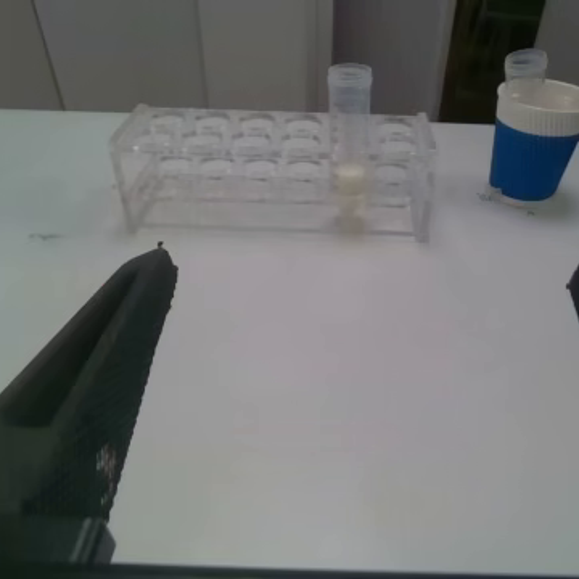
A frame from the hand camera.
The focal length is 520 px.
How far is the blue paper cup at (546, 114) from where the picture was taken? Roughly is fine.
0.40 m

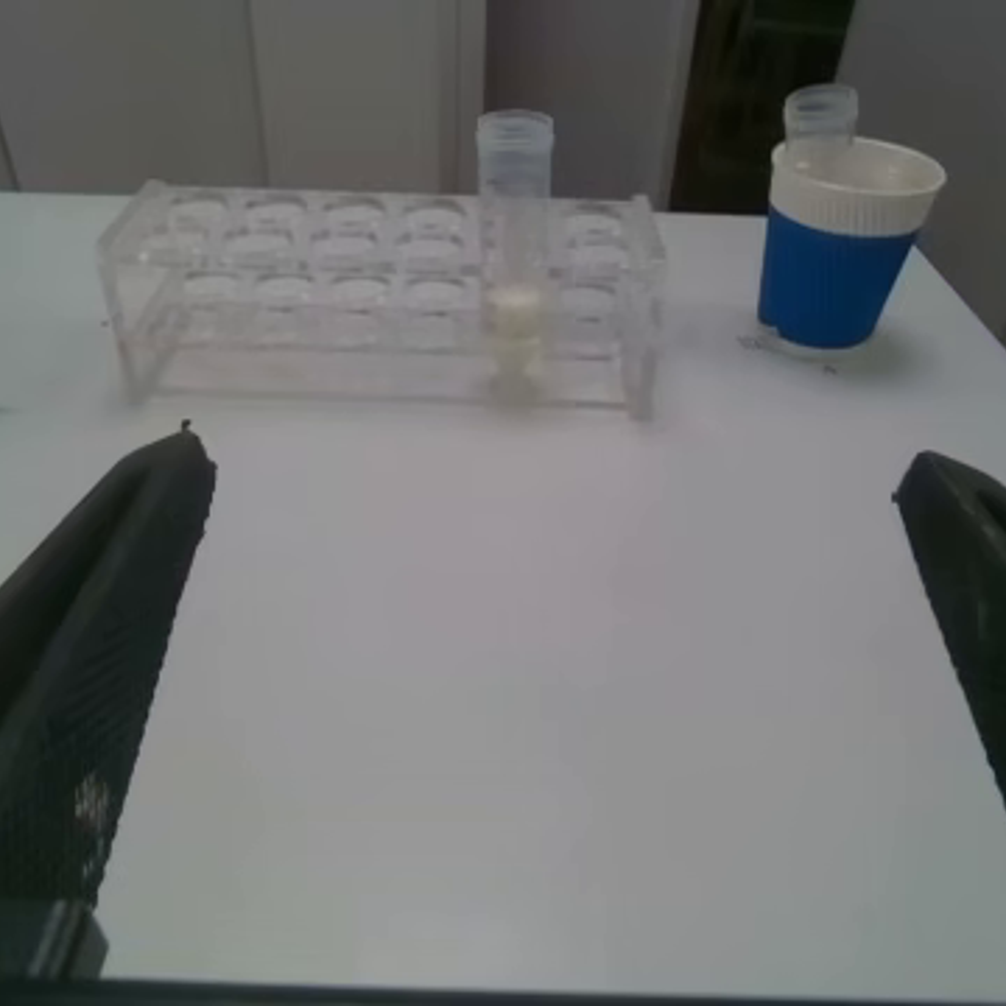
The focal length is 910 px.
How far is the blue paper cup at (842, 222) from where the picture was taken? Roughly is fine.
0.40 m

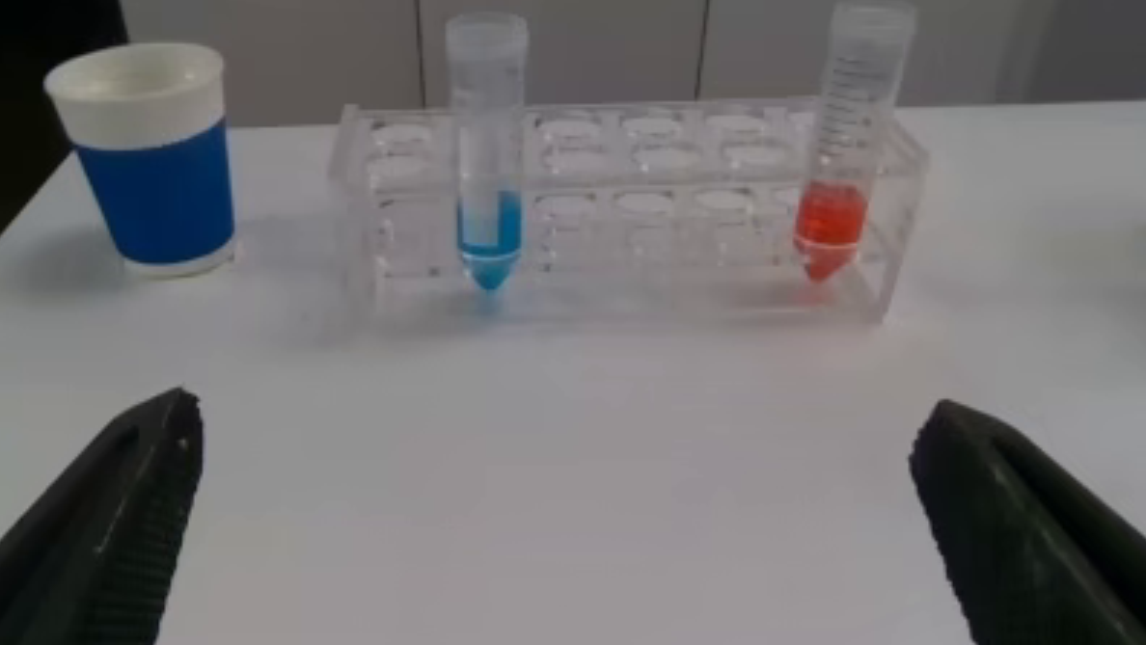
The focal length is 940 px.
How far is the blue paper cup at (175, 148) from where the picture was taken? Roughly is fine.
0.42 m

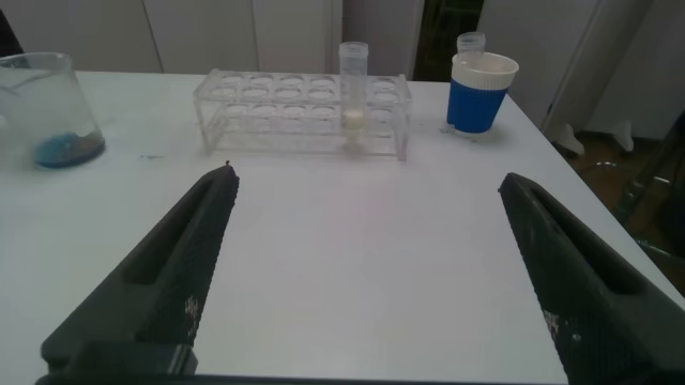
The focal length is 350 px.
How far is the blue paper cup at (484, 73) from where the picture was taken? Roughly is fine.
0.39 m

